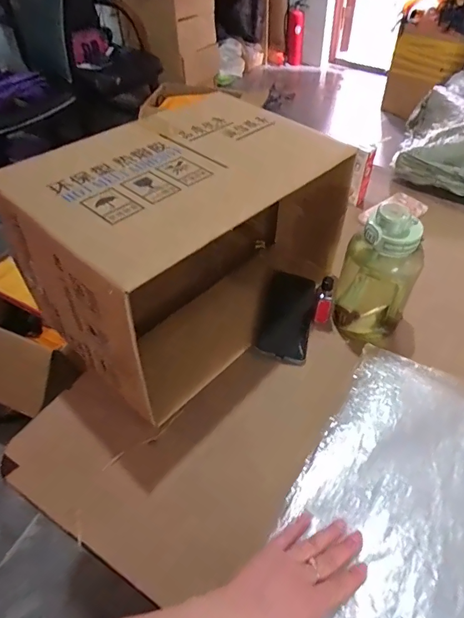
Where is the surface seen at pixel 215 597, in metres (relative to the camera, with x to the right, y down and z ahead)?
(-0.013, 0.262, 0.402)

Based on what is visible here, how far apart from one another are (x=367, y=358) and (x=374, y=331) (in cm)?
5.8

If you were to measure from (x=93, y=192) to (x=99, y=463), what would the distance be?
325 millimetres

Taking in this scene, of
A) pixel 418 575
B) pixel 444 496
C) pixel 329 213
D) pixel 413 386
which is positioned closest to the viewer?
pixel 418 575

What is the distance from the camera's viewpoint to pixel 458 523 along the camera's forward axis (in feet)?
1.58

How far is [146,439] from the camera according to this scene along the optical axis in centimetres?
55.7

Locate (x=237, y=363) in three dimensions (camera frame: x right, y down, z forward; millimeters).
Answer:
(10, 78, 631)

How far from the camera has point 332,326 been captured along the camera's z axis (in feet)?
2.22

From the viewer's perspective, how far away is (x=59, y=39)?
1865 mm

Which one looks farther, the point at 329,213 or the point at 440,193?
the point at 440,193

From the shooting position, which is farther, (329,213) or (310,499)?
(329,213)

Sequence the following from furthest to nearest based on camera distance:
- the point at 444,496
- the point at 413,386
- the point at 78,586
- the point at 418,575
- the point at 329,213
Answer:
the point at 78,586 > the point at 329,213 > the point at 413,386 > the point at 444,496 > the point at 418,575

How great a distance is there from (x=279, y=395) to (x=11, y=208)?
413 mm

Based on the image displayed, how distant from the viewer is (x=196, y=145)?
23.34 inches

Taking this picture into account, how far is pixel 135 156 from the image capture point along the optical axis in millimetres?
568

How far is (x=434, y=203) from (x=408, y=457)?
0.66 metres

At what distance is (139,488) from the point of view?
1.747 ft

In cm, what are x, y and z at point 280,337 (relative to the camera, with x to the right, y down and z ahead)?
(8.6, 4.7, 72.2)

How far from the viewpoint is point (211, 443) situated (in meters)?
0.56

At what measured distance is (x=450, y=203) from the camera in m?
0.95

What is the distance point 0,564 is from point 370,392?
105.7 centimetres

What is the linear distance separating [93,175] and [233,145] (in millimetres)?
191
